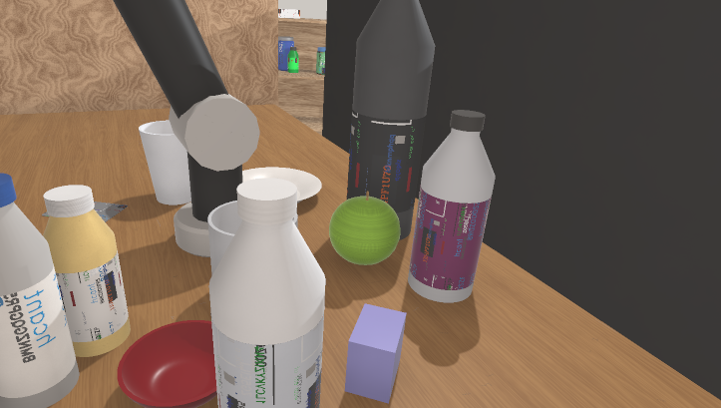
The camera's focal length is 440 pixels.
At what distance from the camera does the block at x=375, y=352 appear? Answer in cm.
Depth: 31.6cm.

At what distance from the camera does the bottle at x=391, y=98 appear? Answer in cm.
Depth: 48.3cm.

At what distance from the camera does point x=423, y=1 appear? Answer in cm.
Depth: 86.5cm.

